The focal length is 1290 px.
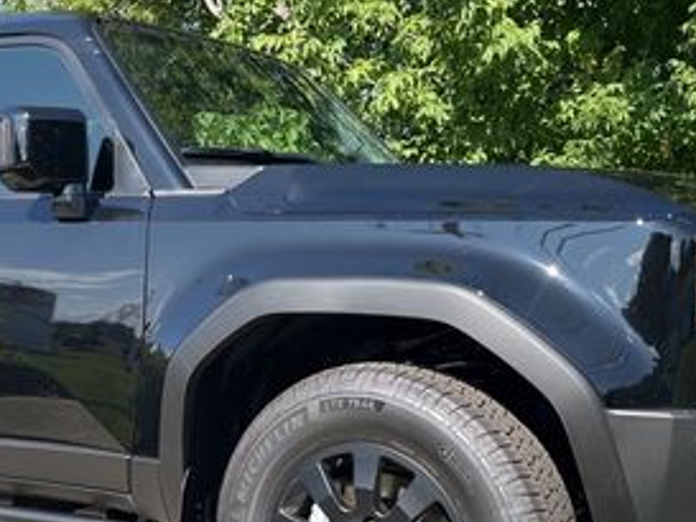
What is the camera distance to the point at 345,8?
7.35 metres

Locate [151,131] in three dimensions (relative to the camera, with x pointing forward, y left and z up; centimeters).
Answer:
(367, 57, 37)

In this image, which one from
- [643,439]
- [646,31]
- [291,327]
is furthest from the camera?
[646,31]

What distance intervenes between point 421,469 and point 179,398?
0.69 meters

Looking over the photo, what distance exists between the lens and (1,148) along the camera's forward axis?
3416mm

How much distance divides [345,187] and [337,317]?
340 mm

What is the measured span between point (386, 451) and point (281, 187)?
77 cm

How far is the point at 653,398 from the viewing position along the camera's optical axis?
289 centimetres

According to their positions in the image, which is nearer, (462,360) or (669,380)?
(669,380)

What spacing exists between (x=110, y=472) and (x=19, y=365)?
1.39 feet

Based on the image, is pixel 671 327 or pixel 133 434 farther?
pixel 133 434

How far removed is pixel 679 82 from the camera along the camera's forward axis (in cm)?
737

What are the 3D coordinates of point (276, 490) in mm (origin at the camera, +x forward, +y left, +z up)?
(3250, 181, -581)

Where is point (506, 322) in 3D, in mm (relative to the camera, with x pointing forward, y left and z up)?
(3002, -359, -141)

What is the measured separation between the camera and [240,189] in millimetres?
3491

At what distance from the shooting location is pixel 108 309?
352 cm

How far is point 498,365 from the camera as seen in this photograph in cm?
340

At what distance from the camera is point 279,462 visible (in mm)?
3237

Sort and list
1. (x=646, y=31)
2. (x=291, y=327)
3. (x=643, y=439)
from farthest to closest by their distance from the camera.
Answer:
(x=646, y=31)
(x=291, y=327)
(x=643, y=439)

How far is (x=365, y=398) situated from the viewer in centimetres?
315

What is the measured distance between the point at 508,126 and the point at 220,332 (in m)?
4.49

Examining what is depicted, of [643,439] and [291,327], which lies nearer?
[643,439]

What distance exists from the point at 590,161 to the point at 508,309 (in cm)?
448
